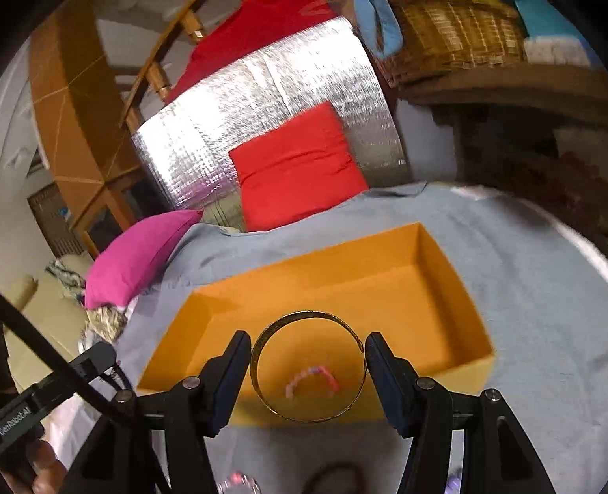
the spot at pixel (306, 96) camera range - 744 millimeters
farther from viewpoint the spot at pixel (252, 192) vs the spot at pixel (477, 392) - the spot at pixel (252, 192)
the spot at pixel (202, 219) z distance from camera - 1018 millimeters
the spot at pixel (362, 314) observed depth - 265 millimeters
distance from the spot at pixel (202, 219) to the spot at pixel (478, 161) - 1176 millimeters
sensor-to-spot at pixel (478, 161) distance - 705 millimeters
